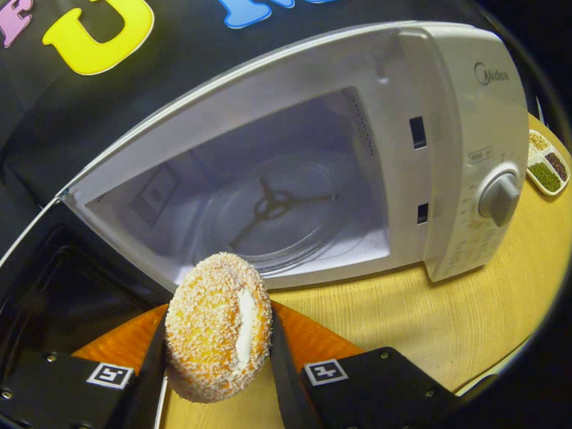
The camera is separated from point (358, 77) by 101 millimeters.
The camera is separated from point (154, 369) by 67 millimeters.
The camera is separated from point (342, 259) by 237 millimeters.
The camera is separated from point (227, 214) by 350 millimeters.
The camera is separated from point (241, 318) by 104 millimeters.
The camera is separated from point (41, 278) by 112 millimeters.
